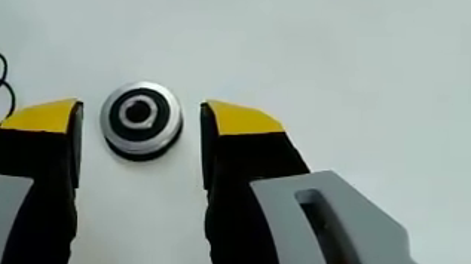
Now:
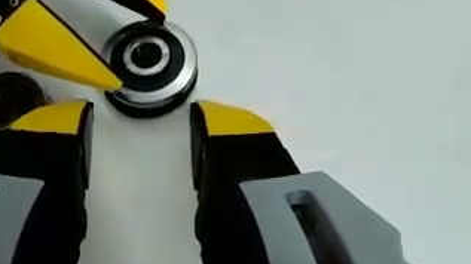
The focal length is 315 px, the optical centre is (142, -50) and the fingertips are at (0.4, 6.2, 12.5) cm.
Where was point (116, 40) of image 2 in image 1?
[113, 100]
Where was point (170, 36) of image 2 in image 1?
[157, 95]
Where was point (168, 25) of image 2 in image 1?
[157, 86]
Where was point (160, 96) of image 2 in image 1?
[151, 143]
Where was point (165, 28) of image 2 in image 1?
[154, 89]
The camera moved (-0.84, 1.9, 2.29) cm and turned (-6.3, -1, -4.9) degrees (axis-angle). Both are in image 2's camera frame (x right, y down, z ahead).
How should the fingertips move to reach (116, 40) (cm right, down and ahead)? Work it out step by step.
Match in image 1: (113, 100)
Lens distortion: too large to triangulate
Depth ≈ 13.4 cm
Right of the camera ≈ -1.2 cm
Down from the camera ≈ 4.0 cm
From the fingertips = (right, down, depth) - fingertips = (-1.2, 4.0, 13.4) - (0.4, 6.2, 12.5) = (-1.6, -2.2, 0.9) cm
Would the fingertips close on that exact spot? no
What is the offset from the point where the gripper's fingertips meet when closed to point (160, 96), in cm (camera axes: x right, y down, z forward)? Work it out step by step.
Match in image 1: (151, 143)
Lens distortion: too large to triangulate
Depth ≈ 11.4 cm
Right of the camera ≈ 0.7 cm
Down from the camera ≈ 5.7 cm
From the fingertips = (right, down, depth) - fingertips = (0.7, 5.7, 11.4) - (0.4, 6.2, 12.5) = (0.3, -0.5, -1.1) cm
Would the fingertips close on that exact spot? yes
